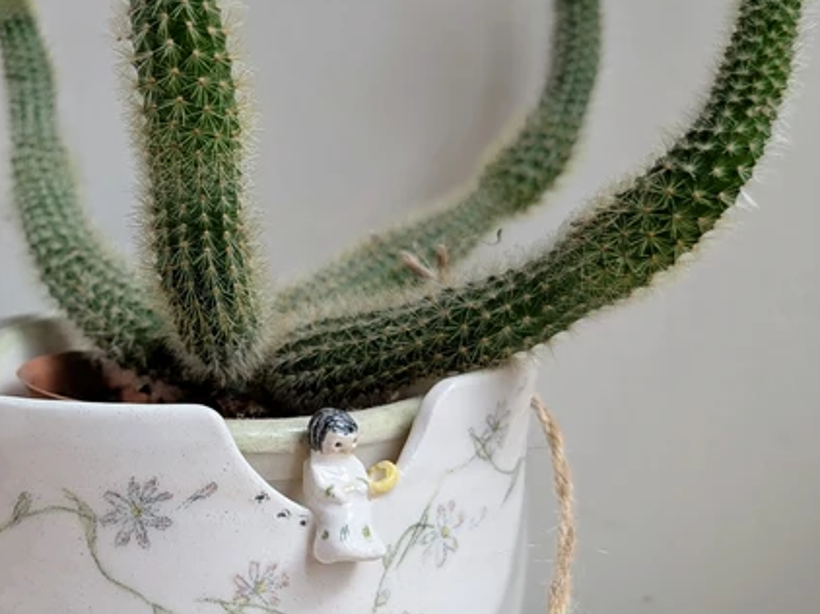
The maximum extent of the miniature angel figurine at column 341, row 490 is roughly 3.0 centimetres.
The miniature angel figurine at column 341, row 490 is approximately 1.8 centimetres in width.
